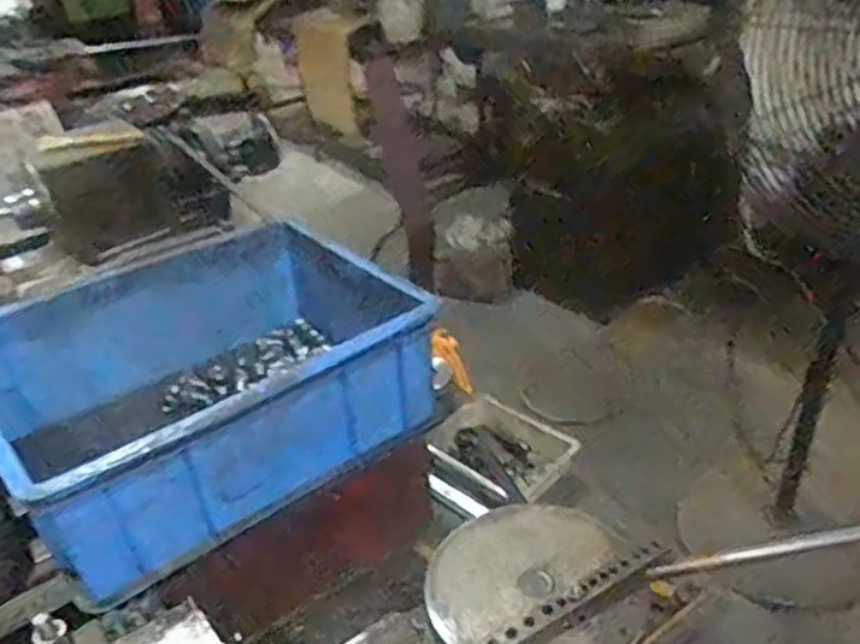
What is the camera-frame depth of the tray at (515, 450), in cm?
98.6
